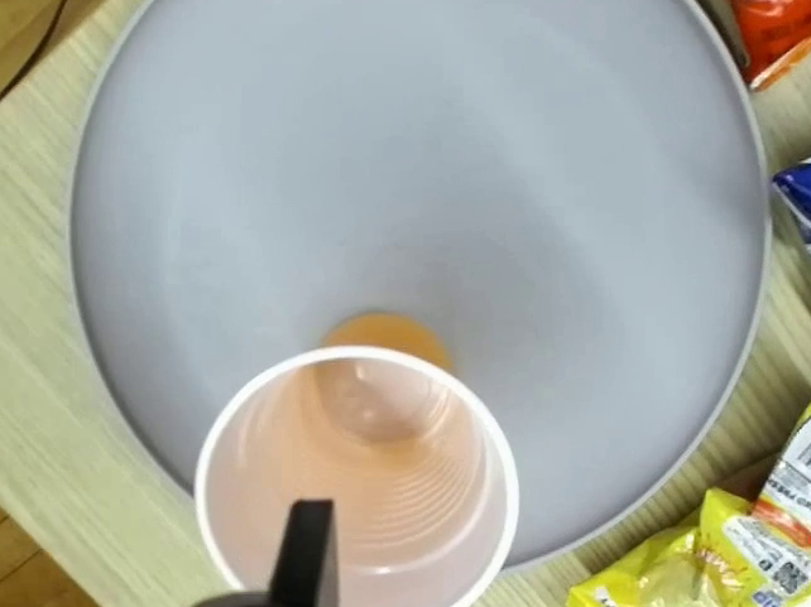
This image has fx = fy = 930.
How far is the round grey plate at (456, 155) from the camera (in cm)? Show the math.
Real span ≈ 26.3 cm
Edges: (73, 274), (761, 274)
Span in the image = 761 - 73 = 688 px
Distance from the camera = focal length × real span / span in the image = 930 × 26.3 / 688 = 35.6 cm
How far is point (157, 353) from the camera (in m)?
0.369
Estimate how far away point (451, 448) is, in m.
0.356
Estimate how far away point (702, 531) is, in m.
0.361
